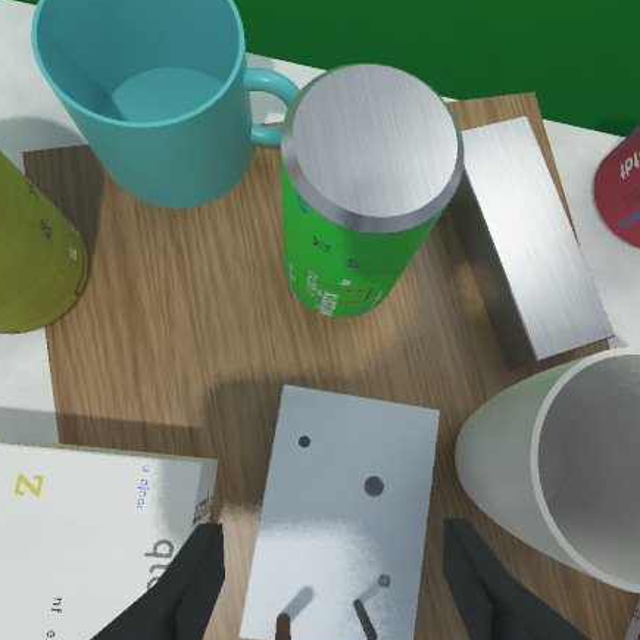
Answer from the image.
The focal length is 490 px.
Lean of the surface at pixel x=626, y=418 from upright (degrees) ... 5
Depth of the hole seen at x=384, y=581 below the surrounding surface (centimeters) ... 0.5
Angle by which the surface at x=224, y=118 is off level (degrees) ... 90
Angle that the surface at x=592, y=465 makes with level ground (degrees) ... 81
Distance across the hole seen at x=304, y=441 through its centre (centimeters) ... 0.6
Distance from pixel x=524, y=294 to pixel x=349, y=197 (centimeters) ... 13.6
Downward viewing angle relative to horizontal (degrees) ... 75
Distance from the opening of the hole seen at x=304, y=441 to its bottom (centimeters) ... 0.9
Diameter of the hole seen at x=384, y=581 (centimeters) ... 0.6
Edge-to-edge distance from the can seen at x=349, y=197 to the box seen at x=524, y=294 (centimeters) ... 4.2
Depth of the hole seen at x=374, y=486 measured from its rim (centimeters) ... 1.3
